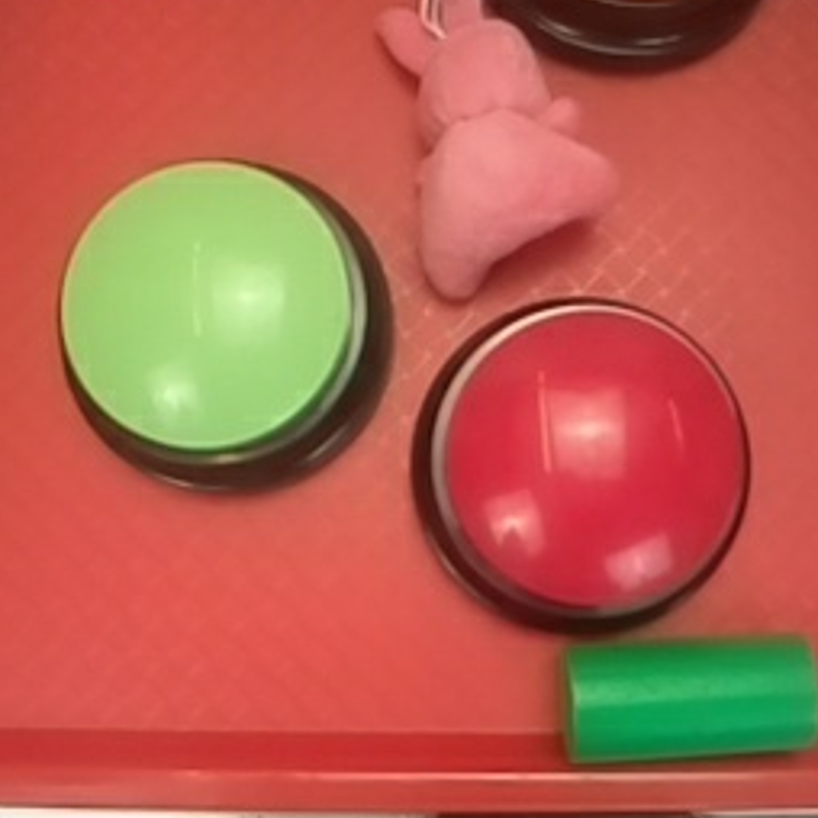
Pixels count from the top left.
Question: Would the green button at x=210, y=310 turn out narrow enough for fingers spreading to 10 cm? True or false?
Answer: True.

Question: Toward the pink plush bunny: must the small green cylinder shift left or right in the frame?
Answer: Left.

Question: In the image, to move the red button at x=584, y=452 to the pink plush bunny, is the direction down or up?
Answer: Up.

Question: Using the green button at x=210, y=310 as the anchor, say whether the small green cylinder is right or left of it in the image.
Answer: Right.

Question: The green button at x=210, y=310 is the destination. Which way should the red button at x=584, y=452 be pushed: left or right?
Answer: Left.

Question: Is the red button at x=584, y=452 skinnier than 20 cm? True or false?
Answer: True.

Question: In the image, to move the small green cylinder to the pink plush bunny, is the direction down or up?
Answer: Up.

